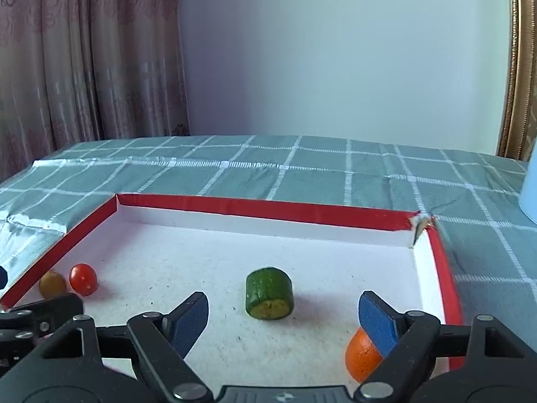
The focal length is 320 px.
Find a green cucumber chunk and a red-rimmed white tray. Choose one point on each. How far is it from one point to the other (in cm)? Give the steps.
Green cucumber chunk: pixel (268, 293), depth ≈ 20.2 cm
Red-rimmed white tray: pixel (262, 208), depth ≈ 29.7 cm
Offset in the image plane ≈ 5.9 cm
Depth offset = 29.7 − 20.2 = 9.5 cm
Distance = √(offset in the image plane² + depth offset²) = √(5.9² + 9.5²) = 11.2 cm
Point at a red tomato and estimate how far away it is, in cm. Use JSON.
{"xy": [82, 278], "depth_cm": 22.2}
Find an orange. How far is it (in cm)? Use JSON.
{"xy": [362, 355], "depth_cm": 14.3}
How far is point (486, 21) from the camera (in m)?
0.668
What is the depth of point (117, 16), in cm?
81.5
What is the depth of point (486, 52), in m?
0.718
